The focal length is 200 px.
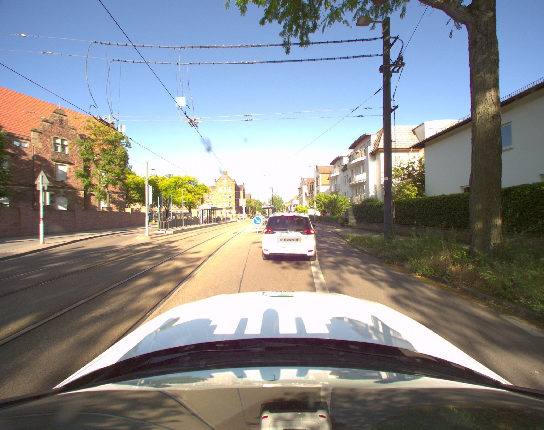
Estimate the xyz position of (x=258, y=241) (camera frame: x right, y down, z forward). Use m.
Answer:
(-1.02, 1.57, 11.81)

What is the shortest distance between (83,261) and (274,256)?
23.1ft

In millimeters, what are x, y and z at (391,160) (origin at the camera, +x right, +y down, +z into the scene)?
(4938, -2231, 8652)

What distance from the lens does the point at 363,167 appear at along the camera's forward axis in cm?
2655

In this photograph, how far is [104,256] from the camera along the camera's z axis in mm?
8327

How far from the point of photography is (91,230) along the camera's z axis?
2198cm

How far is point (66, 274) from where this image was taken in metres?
5.61

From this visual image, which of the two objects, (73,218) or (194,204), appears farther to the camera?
(194,204)

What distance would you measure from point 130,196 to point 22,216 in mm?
46806

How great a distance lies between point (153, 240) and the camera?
1379 centimetres

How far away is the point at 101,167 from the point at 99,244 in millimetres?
27376

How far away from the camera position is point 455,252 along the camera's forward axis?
481cm

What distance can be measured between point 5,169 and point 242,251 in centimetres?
2163

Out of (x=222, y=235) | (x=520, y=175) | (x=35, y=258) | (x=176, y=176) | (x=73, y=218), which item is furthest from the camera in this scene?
(x=176, y=176)

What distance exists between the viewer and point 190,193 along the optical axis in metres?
56.5

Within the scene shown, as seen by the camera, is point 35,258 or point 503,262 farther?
point 35,258

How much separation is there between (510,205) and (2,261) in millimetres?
18028

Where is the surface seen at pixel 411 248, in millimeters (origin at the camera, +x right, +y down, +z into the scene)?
(4029, 1016, 6045)

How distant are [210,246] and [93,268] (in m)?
4.60

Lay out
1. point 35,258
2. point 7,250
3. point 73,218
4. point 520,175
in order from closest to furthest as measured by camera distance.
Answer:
point 35,258, point 7,250, point 520,175, point 73,218

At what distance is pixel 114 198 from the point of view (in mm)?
33093

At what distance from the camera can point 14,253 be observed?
8589 mm

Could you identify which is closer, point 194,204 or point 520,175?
point 520,175
